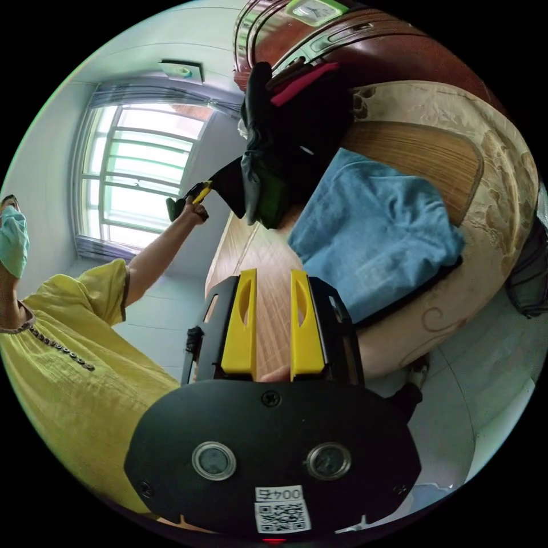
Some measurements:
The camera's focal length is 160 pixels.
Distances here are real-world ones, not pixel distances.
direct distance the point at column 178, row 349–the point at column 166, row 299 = 1.00 m
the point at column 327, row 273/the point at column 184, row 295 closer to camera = the point at column 327, row 273
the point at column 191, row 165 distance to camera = 1.85 m
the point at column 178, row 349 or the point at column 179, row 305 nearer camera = the point at column 178, row 349
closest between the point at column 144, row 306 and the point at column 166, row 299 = the point at column 144, row 306
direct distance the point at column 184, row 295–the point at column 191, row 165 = 2.33 m
